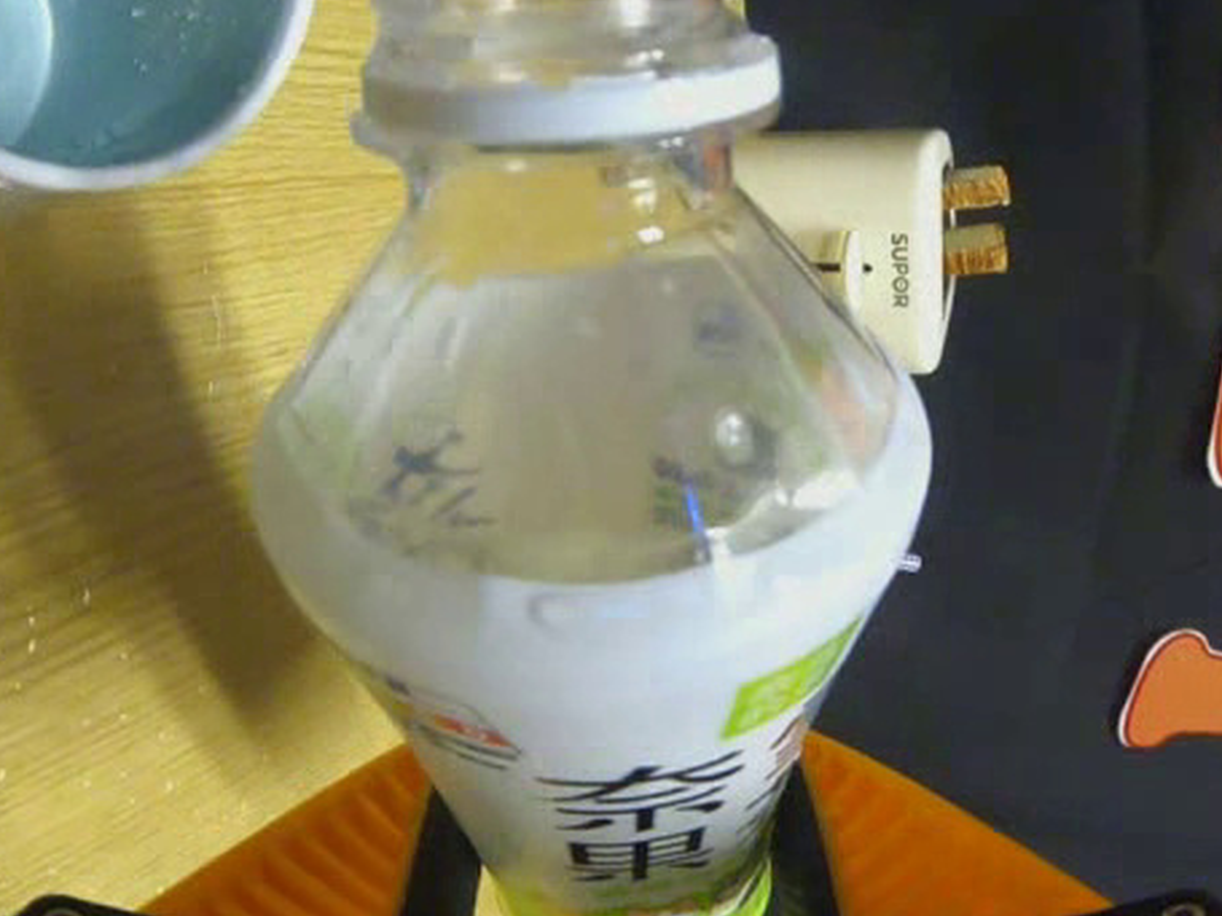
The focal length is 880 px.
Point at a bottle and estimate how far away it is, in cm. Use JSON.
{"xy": [589, 463], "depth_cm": 6.7}
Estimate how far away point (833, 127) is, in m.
0.672
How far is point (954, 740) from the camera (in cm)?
70.9
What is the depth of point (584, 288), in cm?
7.0
